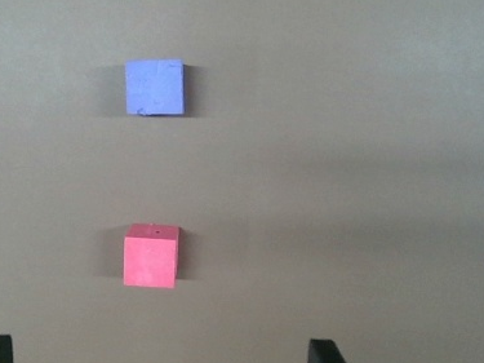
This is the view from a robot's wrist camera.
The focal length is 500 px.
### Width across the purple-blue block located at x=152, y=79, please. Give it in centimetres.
To fit around the purple-blue block located at x=152, y=79, the fingers should spread 6.1 cm.

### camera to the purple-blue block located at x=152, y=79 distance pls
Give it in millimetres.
The distance from the camera to the purple-blue block located at x=152, y=79 is 546 mm.

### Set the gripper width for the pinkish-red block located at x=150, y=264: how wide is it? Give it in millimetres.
The width across the pinkish-red block located at x=150, y=264 works out to 63 mm.

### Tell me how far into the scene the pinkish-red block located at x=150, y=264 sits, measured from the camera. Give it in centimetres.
The range from the camera to the pinkish-red block located at x=150, y=264 is 58.0 cm.

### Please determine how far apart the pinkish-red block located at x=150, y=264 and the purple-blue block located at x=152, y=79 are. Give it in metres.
Measured point to point, the pinkish-red block located at x=150, y=264 and the purple-blue block located at x=152, y=79 are 0.210 m apart.

